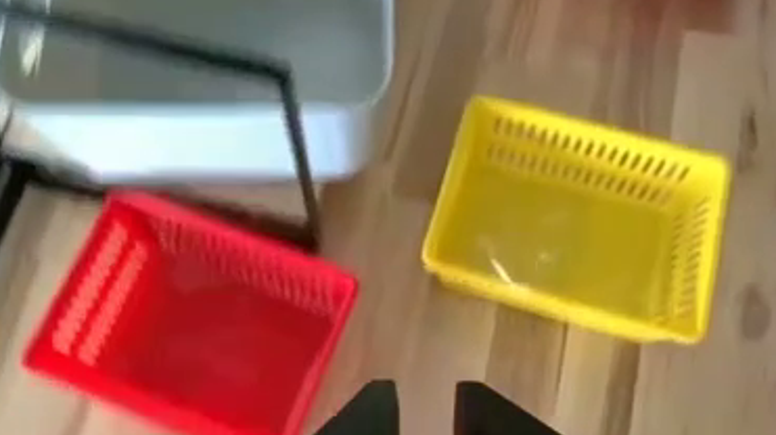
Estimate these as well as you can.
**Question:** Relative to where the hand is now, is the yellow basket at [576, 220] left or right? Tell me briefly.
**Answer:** Right.

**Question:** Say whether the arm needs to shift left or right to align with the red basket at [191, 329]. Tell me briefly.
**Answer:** Pretty sure it's left.

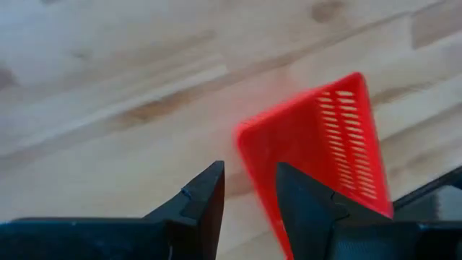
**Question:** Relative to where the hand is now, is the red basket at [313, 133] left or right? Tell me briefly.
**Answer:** Right.

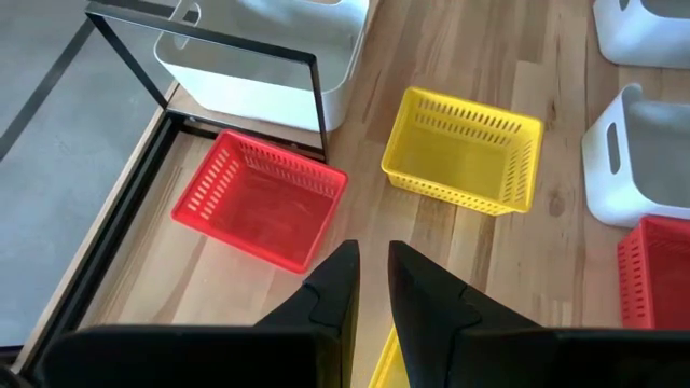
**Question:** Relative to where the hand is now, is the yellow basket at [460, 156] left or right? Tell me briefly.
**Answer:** Right.

